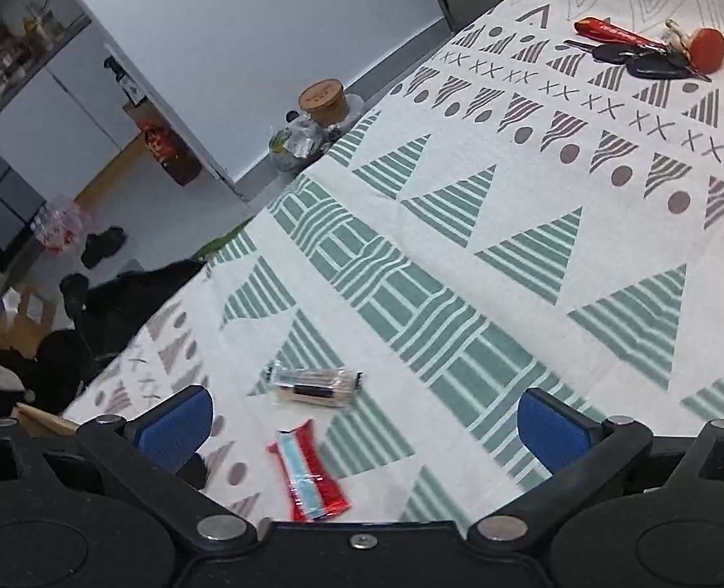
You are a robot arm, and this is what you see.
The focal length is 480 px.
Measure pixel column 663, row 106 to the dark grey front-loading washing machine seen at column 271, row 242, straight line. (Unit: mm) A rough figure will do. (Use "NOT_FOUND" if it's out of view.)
NOT_FOUND
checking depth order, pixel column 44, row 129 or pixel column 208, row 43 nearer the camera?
Pixel column 208, row 43 is the nearer one.
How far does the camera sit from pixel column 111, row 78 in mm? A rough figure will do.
Depth: 1982mm.
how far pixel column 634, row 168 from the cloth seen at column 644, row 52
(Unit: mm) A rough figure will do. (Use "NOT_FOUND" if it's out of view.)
The distance is about 141mm.
